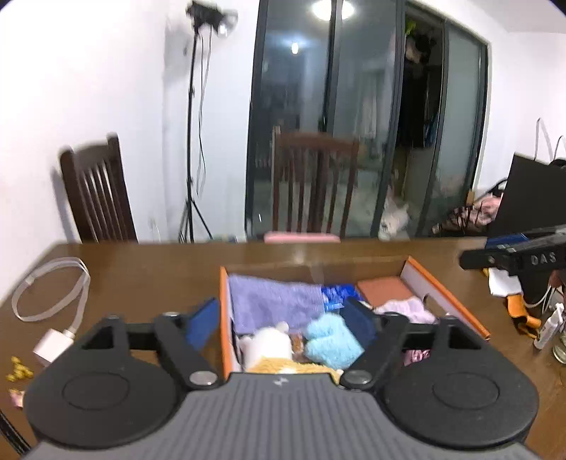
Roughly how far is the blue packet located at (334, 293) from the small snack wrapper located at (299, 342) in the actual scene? 4.5 in
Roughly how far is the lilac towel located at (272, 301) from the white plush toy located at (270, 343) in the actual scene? 3.1 in
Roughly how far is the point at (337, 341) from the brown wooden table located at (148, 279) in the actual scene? 13.5 in
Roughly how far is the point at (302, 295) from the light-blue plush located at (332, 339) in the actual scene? 3.5 in
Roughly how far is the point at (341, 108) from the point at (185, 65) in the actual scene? 46.3 in
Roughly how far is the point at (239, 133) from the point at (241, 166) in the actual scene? 9.1 in
